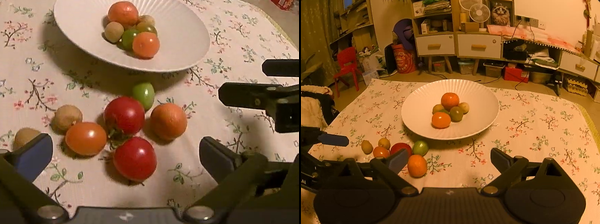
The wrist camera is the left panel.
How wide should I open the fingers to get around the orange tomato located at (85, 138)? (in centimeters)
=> 4 cm
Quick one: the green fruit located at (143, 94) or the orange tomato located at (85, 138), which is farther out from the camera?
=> the green fruit
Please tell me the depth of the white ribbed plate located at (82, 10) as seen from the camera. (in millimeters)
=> 336 mm
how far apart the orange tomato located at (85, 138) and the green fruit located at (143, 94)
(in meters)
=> 0.08 m
